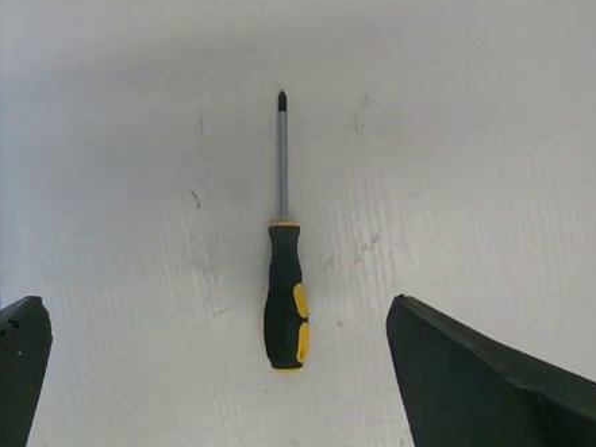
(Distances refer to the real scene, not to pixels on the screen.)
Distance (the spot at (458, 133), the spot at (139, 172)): 18.3 centimetres.
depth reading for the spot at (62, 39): 32.7 centimetres.
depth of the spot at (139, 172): 33.4 centimetres.
